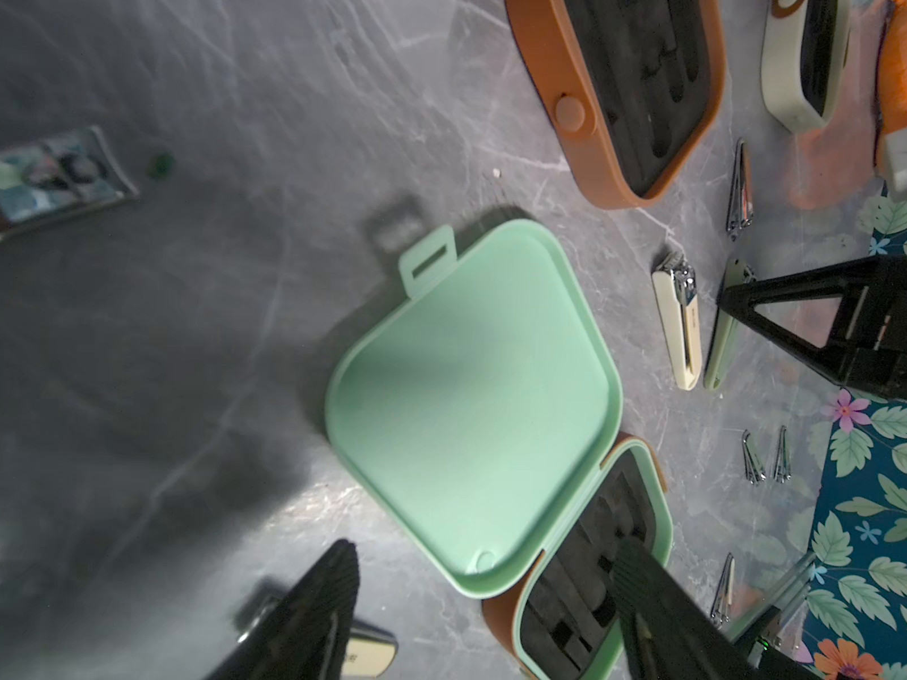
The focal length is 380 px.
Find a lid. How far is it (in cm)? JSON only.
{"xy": [475, 392], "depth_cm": 14.3}
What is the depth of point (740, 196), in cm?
25.7
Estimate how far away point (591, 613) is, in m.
0.20
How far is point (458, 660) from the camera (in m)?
0.16
